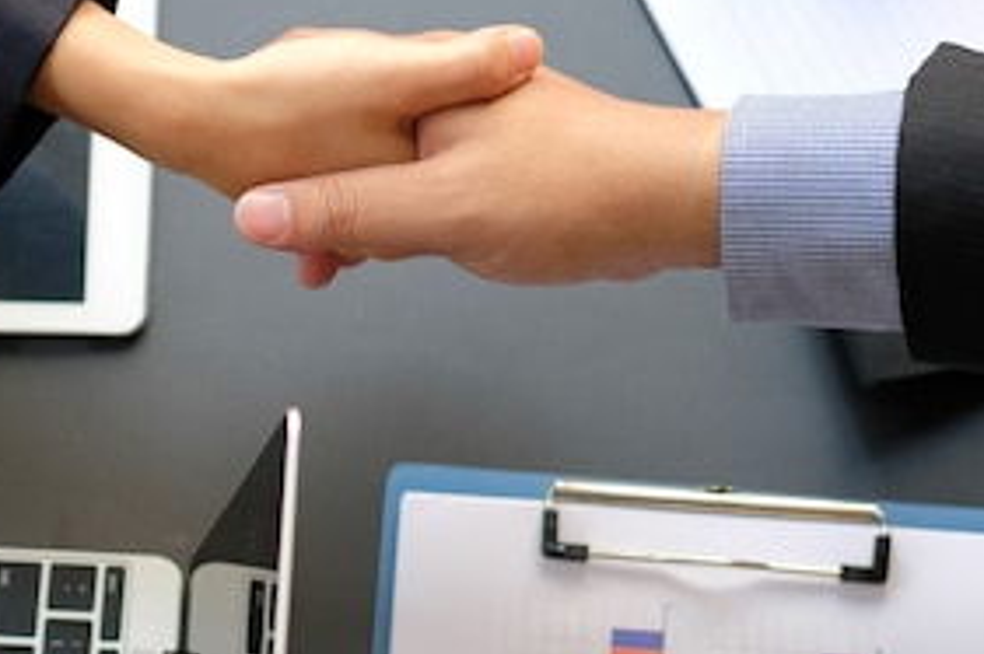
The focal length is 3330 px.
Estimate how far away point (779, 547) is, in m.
1.132
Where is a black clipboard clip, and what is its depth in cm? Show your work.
Location: (719, 508)
Edge pixels: (544, 512), (891, 543)
Apparent size = √((891 − 544)² + (543 − 512)²) = 348 px
True size ≈ 11.8 cm
Depth = focal length × true size ÷ apparent size = 3330 × 11.8 ÷ 348 = 112.9 cm
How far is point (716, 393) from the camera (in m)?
1.157
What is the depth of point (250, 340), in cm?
116.0
